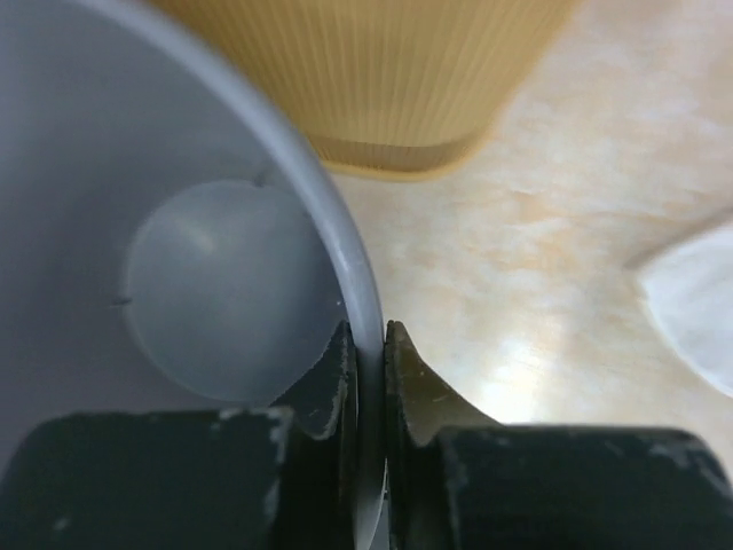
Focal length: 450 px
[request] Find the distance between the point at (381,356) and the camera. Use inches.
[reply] The camera is 4.6in from the point at (381,356).
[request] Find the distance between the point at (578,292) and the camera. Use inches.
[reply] The camera is 15.2in from the point at (578,292).
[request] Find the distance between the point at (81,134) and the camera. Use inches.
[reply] The camera is 6.6in from the point at (81,134).
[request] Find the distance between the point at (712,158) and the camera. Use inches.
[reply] The camera is 14.8in from the point at (712,158).
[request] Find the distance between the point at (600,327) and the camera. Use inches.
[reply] The camera is 15.3in from the point at (600,327).
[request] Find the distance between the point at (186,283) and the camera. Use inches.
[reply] The camera is 8.3in from the point at (186,283).
